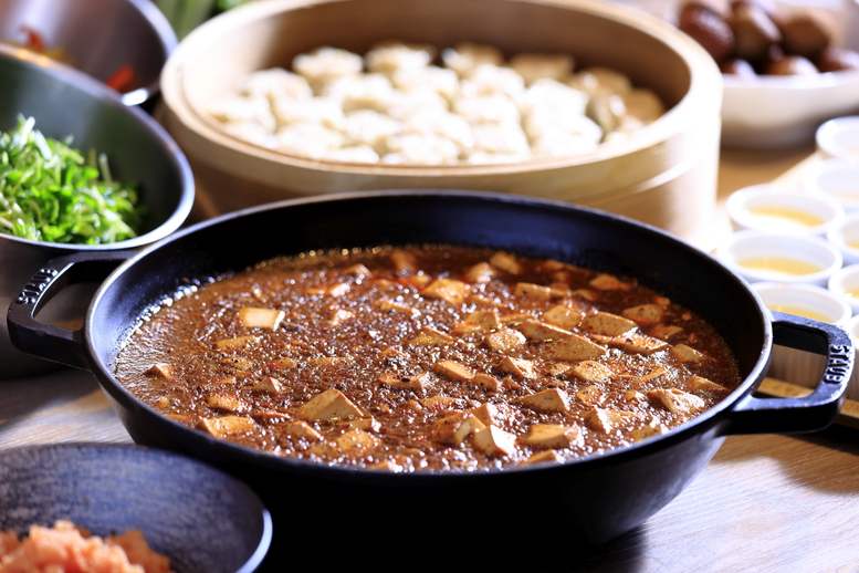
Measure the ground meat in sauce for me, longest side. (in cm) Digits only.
29.7

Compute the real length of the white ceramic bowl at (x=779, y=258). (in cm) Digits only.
7.9

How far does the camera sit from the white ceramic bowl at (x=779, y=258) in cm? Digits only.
81.3

